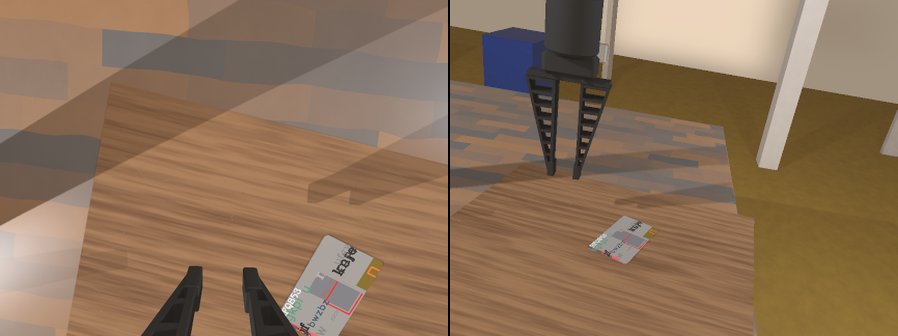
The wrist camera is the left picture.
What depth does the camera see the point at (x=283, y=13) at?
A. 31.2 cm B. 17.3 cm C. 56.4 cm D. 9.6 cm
B. 17.3 cm
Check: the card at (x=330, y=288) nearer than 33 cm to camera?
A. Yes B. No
A. Yes
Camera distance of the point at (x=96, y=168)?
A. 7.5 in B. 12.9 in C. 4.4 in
A. 7.5 in
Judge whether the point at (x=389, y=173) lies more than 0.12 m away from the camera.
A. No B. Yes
B. Yes
